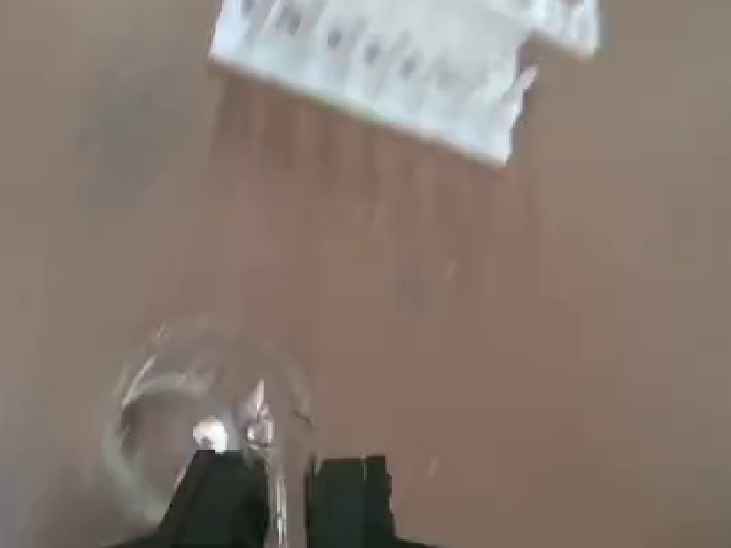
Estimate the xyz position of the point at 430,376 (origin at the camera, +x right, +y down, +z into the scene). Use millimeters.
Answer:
(38, 61, 413)

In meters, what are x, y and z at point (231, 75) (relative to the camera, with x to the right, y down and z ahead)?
(-0.085, -0.125, 0.429)

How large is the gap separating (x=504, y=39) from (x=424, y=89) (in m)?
0.07

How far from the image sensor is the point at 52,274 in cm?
34.3

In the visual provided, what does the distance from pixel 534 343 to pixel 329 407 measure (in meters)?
0.15

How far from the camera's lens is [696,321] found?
1.719ft

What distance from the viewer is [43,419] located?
12.54 inches

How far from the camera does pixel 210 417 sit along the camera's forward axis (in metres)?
0.35

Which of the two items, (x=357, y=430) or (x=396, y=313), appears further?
(x=396, y=313)

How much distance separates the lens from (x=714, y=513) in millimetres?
466

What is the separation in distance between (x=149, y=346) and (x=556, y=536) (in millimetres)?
261

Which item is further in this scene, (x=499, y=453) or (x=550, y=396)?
(x=550, y=396)

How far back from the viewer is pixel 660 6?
0.65 metres

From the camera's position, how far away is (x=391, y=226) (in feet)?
1.44

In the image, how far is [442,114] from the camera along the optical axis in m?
0.48

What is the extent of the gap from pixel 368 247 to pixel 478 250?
3.18 inches

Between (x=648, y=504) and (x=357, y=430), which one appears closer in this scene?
(x=357, y=430)
